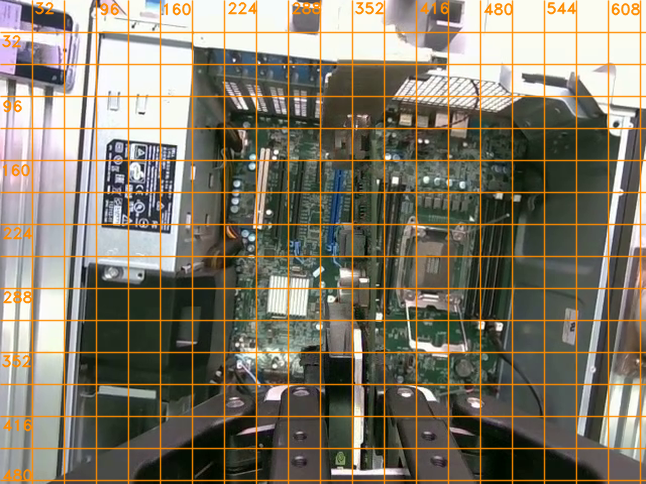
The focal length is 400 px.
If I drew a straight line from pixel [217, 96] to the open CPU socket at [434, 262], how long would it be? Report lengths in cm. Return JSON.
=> {"result_cm": 28.2}
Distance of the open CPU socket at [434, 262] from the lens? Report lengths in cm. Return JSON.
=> {"result_cm": 44.4}
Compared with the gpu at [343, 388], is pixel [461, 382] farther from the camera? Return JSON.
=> {"result": true}
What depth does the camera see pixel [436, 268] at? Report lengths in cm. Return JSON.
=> {"result_cm": 44.4}
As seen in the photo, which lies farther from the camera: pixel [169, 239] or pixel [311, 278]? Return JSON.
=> {"result": "pixel [311, 278]"}
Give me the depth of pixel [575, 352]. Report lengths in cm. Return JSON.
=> {"result_cm": 33.0}
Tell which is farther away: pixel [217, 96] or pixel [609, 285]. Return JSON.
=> {"result": "pixel [217, 96]"}
